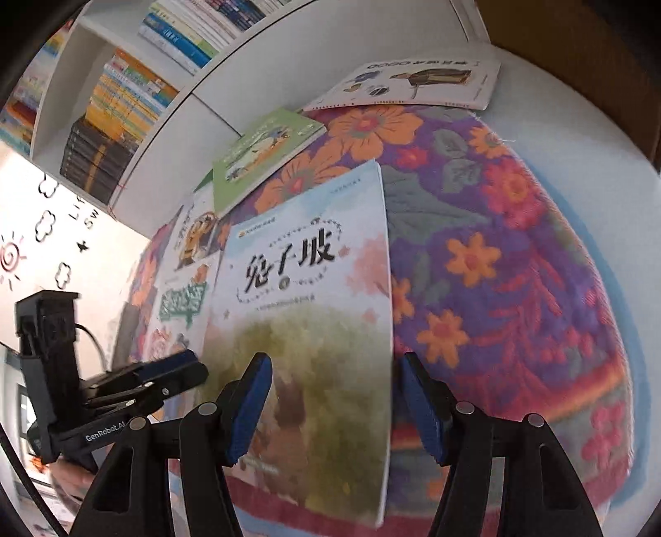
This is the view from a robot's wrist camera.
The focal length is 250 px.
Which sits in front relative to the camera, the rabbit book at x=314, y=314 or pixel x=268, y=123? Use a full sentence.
Of pixel x=268, y=123 and the rabbit book at x=314, y=314, the one nearer the lens is the rabbit book at x=314, y=314.
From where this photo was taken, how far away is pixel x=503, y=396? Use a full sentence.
From the lens, pixel x=503, y=396 is about 8.5 centimeters away.
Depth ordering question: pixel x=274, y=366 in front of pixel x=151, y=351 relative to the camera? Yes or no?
yes
